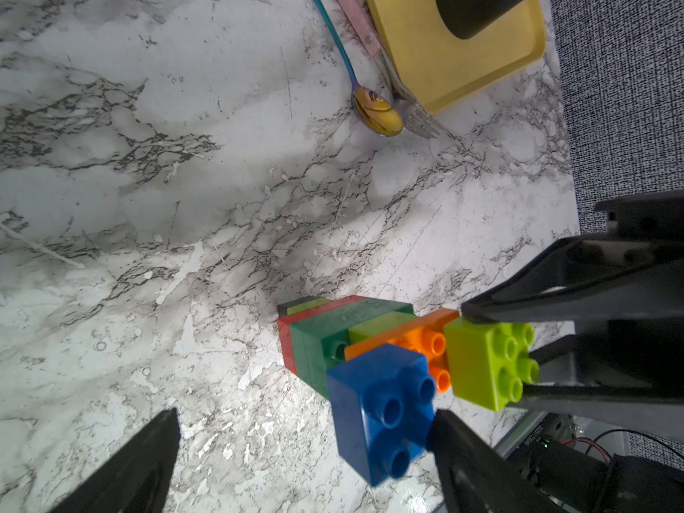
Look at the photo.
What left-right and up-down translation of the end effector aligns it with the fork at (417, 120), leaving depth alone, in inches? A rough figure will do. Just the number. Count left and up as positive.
-5, 3
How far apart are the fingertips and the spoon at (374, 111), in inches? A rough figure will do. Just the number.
9
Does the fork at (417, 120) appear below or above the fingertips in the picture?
Above.
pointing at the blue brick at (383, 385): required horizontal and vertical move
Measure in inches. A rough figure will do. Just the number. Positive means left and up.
-1, 1
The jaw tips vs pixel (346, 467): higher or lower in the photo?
Higher.
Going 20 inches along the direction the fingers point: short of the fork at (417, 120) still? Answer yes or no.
No.
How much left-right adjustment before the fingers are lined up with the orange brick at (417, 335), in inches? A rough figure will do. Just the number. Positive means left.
-2
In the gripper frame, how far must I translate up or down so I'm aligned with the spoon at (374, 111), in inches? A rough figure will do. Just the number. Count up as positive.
3
